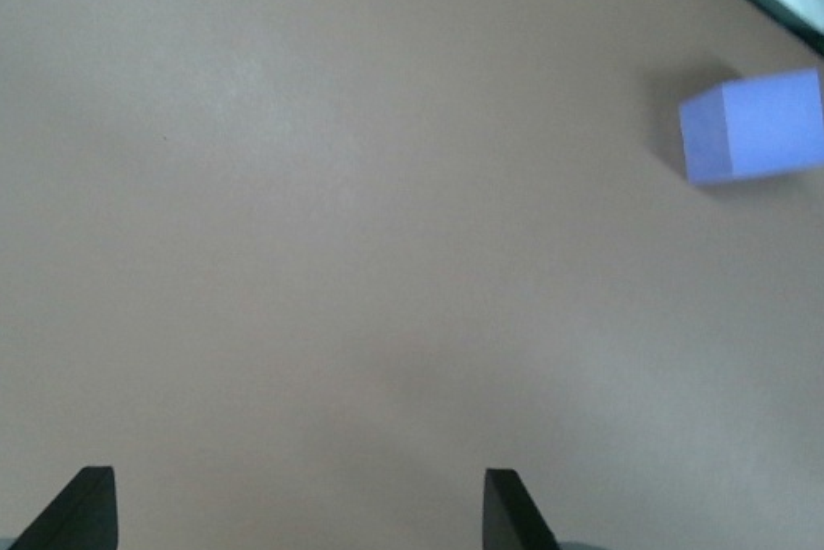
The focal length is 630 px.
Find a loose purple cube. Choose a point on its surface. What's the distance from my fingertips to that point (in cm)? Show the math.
Where the fingertips would meet: at (299, 504), depth ~ 16.4 cm
Loose purple cube: at (755, 126), depth ~ 40.2 cm
Ahead = object depth - fingertip depth = 40.2 - 16.4 = 23.8 cm
Right of the fingertips ~ 28.1 cm
Down from the fingertips ~ -15.4 cm
Straight-line distance = sqrt(ahead**2 + right**2 + down**2) = sqrt(23.8**2 + 28.1**2 + (-15.4)**2) = 39.9 cm
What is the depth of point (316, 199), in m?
0.483
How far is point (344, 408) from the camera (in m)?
0.488
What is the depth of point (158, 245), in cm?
49.2
